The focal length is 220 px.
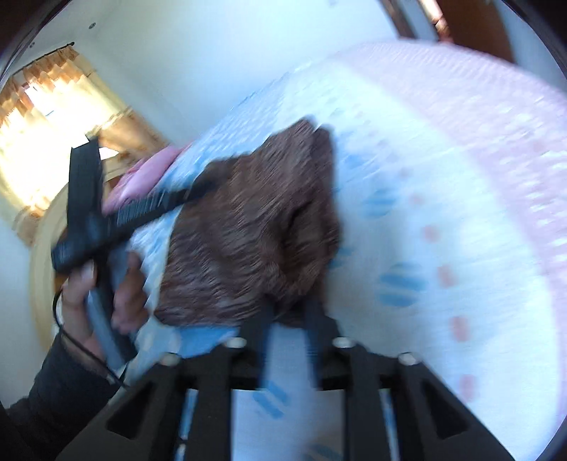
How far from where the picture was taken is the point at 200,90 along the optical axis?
1.740 m

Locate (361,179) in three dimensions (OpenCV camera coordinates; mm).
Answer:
(72, -61, 191)

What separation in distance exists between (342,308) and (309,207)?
0.082 m

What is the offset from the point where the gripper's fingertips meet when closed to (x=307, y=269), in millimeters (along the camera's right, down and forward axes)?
(14, -19, 18)

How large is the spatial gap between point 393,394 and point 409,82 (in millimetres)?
426

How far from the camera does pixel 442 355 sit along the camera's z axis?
0.081 m

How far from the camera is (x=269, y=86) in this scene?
3.261ft

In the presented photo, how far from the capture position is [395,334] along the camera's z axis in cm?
10.4

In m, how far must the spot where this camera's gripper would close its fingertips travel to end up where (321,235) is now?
0.060

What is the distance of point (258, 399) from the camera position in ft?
0.405

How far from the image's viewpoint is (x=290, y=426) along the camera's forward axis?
100 mm

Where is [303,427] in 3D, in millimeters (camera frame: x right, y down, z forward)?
(10, 110, 96)

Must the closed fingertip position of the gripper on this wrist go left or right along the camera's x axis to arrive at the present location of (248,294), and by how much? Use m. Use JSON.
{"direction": "left", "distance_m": 0.029}

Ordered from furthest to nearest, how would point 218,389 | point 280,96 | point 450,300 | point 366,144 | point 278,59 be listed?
point 278,59 → point 280,96 → point 366,144 → point 450,300 → point 218,389

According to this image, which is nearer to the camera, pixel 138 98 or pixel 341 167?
pixel 341 167

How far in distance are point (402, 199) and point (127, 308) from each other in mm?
253

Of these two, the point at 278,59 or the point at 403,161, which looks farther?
the point at 278,59

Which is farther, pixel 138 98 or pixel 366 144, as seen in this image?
pixel 138 98

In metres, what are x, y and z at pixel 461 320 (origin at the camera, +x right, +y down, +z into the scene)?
(0.095, 0.041, 0.084)

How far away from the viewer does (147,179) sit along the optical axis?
1.024m

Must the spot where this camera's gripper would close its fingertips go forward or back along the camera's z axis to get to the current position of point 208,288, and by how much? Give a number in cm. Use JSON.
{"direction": "forward", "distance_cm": 4.5}

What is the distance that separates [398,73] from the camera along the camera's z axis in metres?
0.294

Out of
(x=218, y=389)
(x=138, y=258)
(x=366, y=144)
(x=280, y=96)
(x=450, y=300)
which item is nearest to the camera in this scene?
(x=218, y=389)

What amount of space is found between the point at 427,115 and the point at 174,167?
102.1cm

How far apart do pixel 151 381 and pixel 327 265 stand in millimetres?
133

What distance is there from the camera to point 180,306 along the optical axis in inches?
6.71

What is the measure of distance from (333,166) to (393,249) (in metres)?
0.123
